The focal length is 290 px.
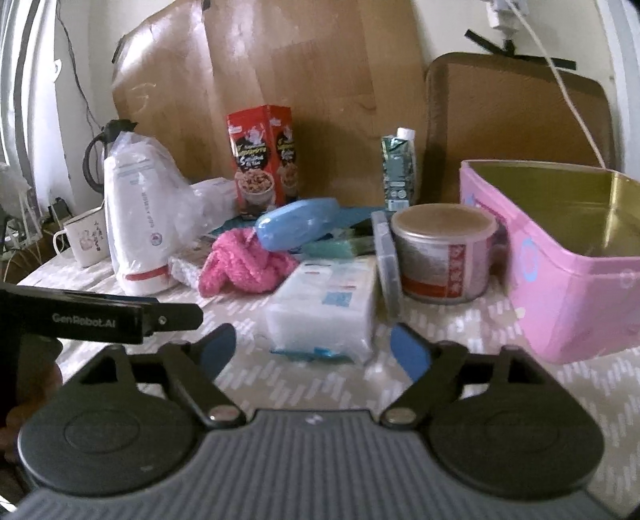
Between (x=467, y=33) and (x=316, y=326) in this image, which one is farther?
(x=467, y=33)

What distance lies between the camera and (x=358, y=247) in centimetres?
22.6

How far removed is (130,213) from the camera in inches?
10.04

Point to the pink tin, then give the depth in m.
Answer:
[560,260], 0.113 m

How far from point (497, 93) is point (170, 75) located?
25.97 inches

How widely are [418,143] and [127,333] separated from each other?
0.477 metres

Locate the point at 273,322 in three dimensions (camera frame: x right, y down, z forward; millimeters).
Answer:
(-22, 38, 168)

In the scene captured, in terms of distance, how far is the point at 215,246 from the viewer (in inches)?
9.69

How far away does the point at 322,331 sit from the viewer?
0.159 meters

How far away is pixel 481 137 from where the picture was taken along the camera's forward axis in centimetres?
38.5

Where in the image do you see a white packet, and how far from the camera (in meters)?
(324,308), 0.161 meters

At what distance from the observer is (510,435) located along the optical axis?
41mm

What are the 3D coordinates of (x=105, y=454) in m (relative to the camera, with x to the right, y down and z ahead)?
(-0.038, 0.037, 0.036)

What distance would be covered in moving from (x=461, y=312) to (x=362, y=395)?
0.094m

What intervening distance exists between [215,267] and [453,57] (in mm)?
468

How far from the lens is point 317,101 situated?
1.562 ft

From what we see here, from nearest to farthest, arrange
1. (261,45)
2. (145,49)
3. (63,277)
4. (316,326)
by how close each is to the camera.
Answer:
(316,326) → (63,277) → (261,45) → (145,49)

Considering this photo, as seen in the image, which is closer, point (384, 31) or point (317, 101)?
point (384, 31)

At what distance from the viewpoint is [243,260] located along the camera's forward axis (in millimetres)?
229
